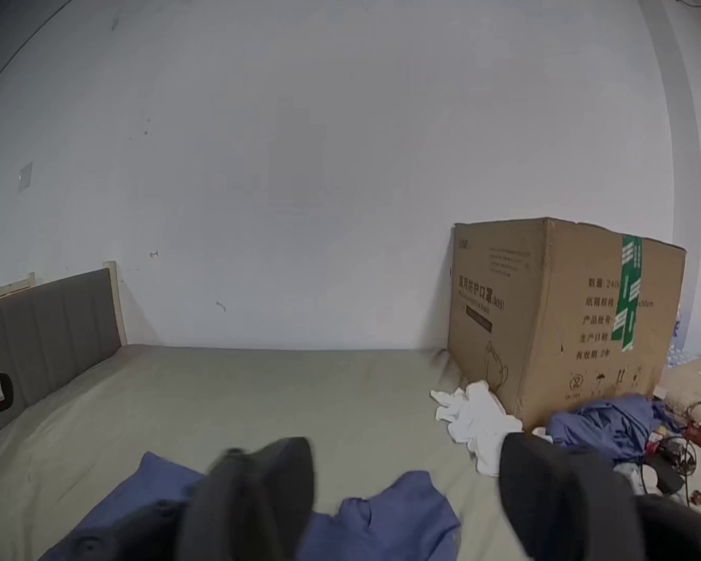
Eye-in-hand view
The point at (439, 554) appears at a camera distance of 273 mm.
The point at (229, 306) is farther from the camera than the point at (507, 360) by 547 mm.
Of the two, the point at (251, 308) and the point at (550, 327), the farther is the point at (251, 308).
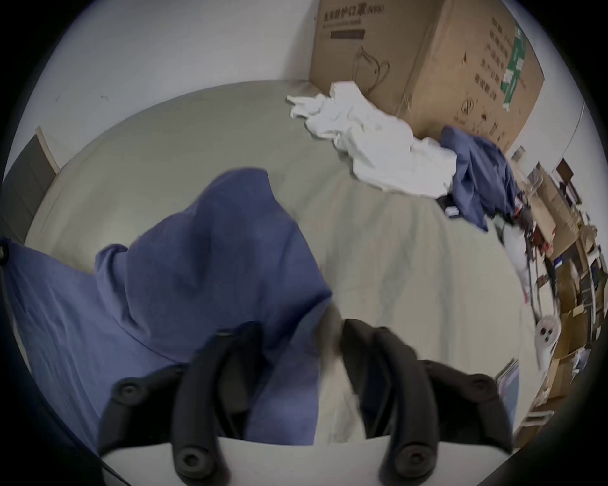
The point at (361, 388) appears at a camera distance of 74 mm.
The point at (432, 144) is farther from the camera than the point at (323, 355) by 103 mm.
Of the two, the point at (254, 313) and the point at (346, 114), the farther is the point at (346, 114).
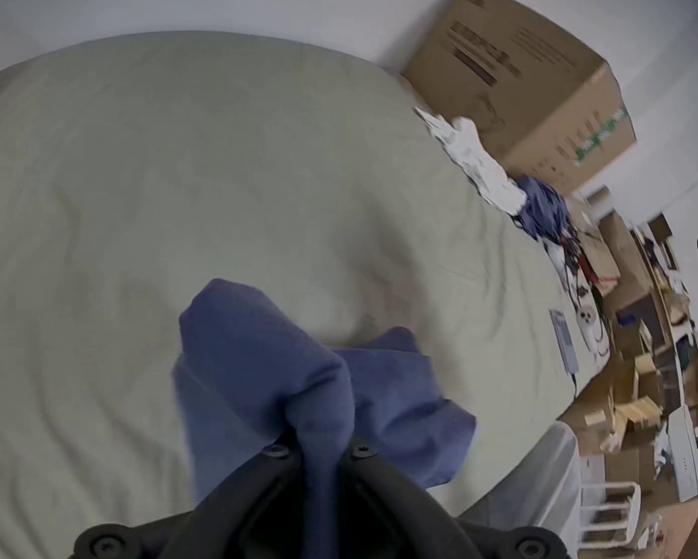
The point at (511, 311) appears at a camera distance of 464 mm.
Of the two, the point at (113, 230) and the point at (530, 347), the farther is the point at (530, 347).
